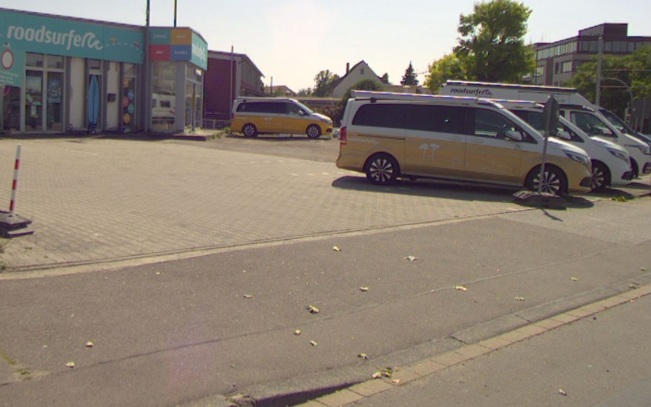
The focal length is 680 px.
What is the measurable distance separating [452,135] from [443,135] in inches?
6.9

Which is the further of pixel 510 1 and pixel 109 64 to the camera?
pixel 510 1

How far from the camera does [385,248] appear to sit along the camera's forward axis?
26.8ft

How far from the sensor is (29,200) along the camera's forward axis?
9206mm

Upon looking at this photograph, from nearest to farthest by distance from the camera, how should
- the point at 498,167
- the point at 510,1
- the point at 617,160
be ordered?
1. the point at 498,167
2. the point at 617,160
3. the point at 510,1

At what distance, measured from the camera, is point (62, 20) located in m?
23.5

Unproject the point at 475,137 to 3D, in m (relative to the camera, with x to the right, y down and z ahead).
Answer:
(2.98, -1.32, 14.67)

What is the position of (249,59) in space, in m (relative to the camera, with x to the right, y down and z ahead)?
(-8.04, -14.81, 71.76)

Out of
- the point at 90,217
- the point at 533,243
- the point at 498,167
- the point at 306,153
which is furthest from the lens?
the point at 306,153

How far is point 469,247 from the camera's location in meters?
8.83

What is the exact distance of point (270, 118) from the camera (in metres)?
33.7

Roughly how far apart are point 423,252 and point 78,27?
2036 centimetres

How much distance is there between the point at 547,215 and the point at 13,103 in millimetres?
22447

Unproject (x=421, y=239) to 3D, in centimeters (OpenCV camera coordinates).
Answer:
(115, 42, 898)

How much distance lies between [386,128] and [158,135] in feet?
48.3

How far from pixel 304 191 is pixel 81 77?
1575 cm

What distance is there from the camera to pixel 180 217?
8.90 meters

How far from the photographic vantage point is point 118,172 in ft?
44.5

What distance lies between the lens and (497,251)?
8767mm

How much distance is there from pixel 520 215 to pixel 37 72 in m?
20.9

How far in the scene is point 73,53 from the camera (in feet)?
79.4

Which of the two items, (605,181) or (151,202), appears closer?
(151,202)

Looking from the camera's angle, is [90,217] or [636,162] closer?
[90,217]
